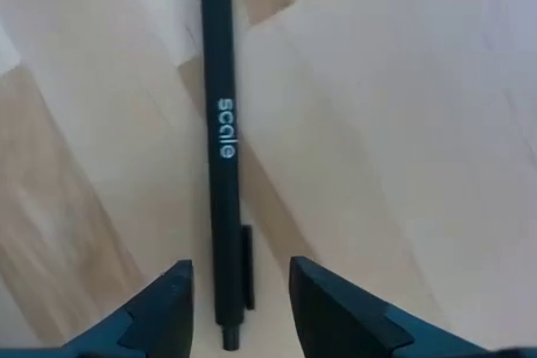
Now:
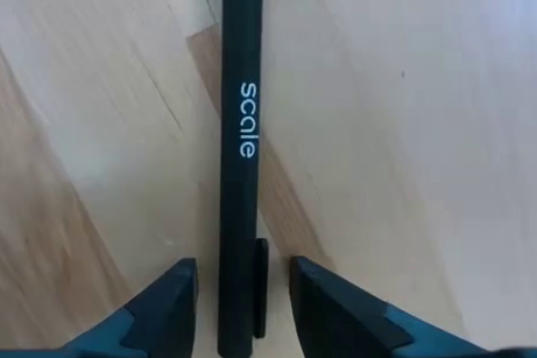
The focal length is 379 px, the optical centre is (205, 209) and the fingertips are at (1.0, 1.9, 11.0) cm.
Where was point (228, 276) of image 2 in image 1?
[219, 256]
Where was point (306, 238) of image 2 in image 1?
[284, 225]
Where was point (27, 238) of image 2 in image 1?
[60, 235]
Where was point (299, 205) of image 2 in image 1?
[276, 198]
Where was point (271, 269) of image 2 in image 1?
[257, 251]
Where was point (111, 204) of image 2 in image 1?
[125, 203]
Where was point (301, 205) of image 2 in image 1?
[277, 198]
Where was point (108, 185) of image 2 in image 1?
[122, 188]
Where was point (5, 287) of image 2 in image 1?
[44, 274]
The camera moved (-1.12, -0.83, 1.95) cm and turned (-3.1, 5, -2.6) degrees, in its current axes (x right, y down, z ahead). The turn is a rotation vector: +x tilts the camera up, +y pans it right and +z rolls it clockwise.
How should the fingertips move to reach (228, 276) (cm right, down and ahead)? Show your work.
In image 1: (219, 256)
Lens distortion: small
Corrected for the turn = (219, 256) rotated by (3.1, -5, 2.6) degrees = (184, 235)
Shift in x = 184 - 228 = -44 px
Pixels from centre = 184 - 205 = -21 px
Depth = (focal length * move right - pixels from centre * move ahead) / shift = (379 * (-1.12) - (-21) * 1.95) / (-44) = (-424.48 - (-40.95)) / (-44) = -383.53 / (-44) = 8.7 cm
Right of the camera = (x - centre x) * depth / focal length = (228 - 205) * 8.7 / 379 = 0.5 cm
Down from the camera = (y - centre y) * depth / focal length = (276 - 209) * 8.7 / 379 = 1.5 cm
Offset = (right, down, depth) - fingertips = (0.5, 1.5, 8.7) - (1.0, 1.9, 11.0) = (-0.5, -0.4, -2.3) cm
Would the fingertips close on that exact spot? maybe
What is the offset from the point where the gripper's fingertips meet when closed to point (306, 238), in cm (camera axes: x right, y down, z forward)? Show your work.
In image 1: (284, 225)
Lens distortion: small
Corrected for the turn = (284, 225) rotated by (3.1, -5, 2.6) degrees = (250, 207)
Shift in x = 250 - 306 = -56 px
Pixels from centre = 250 - 205 = 45 px
Depth = (focal length * move right - pixels from centre * move ahead) / shift = (379 * (-1.12) - 45 * 1.95) / (-56) = (-424.48 - 87.75) / (-56) = -512.23 / (-56) = 9.1 cm
Right of the camera = (x - centre x) * depth / focal length = (306 - 205) * 9.1 / 379 = 2.4 cm
Down from the camera = (y - centre y) * depth / focal length = (238 - 209) * 9.1 / 379 = 0.7 cm
Offset = (right, down, depth) - fingertips = (2.4, 0.7, 9.1) - (1.0, 1.9, 11.0) = (1.4, -1.2, -1.9) cm
Would the fingertips close on that exact spot? maybe
